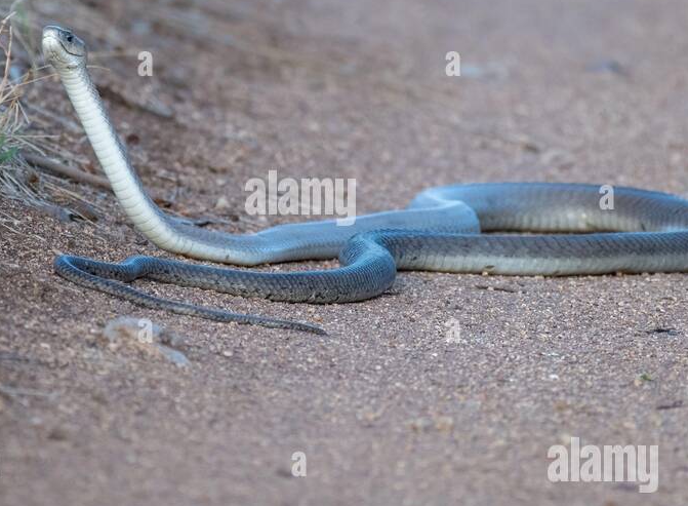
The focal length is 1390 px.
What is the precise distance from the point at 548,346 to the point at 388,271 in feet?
2.74

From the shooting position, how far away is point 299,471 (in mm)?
4040

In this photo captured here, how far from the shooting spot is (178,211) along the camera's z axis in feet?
21.0

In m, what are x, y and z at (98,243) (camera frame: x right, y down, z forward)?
(-1.01, -0.04, 5.72)

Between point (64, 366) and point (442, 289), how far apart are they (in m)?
1.99

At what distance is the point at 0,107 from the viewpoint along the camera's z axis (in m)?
6.05

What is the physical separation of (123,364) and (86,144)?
2284 mm

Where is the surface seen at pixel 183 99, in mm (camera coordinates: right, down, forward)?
(-917, -876, 7893)

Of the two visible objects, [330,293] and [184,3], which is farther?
[184,3]

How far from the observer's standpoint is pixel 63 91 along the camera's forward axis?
274 inches

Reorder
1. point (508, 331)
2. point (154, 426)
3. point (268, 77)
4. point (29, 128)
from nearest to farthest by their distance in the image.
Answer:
point (154, 426)
point (508, 331)
point (29, 128)
point (268, 77)

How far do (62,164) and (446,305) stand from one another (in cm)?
186

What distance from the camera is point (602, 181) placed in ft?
25.0

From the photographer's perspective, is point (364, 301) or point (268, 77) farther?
point (268, 77)

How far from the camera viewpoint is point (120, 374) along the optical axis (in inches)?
177

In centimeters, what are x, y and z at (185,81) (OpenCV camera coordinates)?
(-94, -101, 816)

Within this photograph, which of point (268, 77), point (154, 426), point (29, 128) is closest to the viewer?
point (154, 426)

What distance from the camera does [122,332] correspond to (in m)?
4.70

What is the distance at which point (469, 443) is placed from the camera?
430cm

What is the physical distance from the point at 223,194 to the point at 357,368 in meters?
2.17

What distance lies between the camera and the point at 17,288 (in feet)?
16.3

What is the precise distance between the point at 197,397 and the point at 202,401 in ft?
0.10

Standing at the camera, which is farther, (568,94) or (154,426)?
(568,94)
